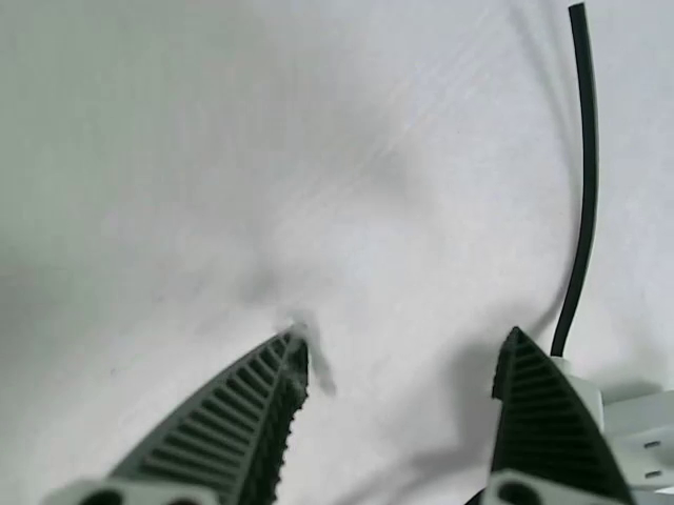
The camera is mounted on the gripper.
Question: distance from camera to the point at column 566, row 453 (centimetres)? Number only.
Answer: 8.4

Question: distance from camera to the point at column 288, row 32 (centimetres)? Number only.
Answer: 13.6

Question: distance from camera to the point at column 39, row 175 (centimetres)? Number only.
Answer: 12.6

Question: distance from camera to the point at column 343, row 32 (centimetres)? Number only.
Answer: 14.0

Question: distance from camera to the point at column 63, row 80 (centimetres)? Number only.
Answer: 12.4

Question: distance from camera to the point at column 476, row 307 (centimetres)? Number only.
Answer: 16.3

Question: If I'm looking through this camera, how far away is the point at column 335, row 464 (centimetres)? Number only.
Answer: 15.7

